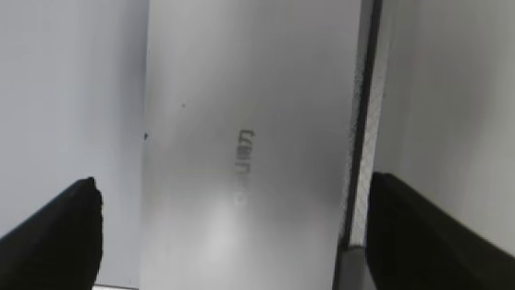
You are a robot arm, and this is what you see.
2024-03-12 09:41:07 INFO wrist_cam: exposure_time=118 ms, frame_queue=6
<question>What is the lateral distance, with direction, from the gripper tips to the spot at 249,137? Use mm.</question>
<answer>5 mm to the right</answer>
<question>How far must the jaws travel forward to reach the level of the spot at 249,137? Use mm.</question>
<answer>20 mm</answer>
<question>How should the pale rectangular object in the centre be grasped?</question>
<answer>Gently, by its two long sides</answer>
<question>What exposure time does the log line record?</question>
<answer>118 ms</answer>
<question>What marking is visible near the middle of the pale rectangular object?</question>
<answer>Small, dark printed characters</answer>
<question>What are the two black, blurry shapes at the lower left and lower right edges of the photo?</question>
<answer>Gripper fingers</answer>
